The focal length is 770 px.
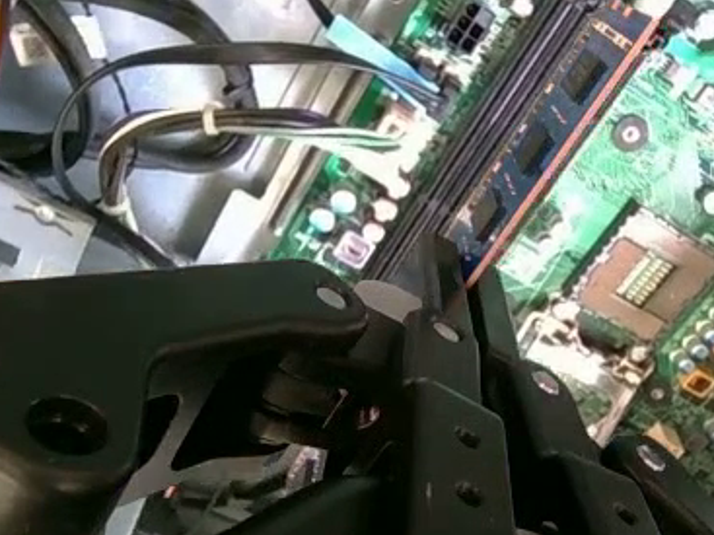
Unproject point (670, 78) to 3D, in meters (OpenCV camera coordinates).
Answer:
(0.098, -0.059, 0.237)

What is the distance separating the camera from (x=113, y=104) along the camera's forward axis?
25.7cm

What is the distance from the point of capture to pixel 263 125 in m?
0.196

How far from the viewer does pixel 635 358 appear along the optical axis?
281 millimetres

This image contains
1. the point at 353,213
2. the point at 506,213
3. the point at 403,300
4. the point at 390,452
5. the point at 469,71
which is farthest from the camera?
the point at 353,213

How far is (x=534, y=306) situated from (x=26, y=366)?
22.5cm

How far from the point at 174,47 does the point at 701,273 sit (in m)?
0.189

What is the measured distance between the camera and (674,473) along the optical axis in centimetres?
11.2

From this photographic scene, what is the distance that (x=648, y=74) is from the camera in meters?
0.238

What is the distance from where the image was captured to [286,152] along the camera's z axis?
26.6 centimetres

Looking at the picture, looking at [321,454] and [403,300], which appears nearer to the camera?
[321,454]

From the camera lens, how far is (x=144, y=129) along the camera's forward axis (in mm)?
200

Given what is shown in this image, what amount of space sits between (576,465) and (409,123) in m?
0.162

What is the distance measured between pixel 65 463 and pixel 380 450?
43mm

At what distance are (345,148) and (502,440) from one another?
131 millimetres

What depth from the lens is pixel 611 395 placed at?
28.4 centimetres

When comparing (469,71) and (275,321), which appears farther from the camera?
(469,71)

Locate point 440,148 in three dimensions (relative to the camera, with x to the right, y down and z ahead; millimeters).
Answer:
(27, -37, 245)

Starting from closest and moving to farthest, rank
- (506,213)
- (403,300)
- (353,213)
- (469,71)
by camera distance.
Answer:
1. (403,300)
2. (506,213)
3. (469,71)
4. (353,213)

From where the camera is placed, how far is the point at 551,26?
22.7cm

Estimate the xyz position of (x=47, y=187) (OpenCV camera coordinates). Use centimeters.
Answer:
(-8.5, -2.2, 22.1)

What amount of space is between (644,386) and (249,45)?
19.2cm

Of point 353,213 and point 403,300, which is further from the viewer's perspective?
point 353,213
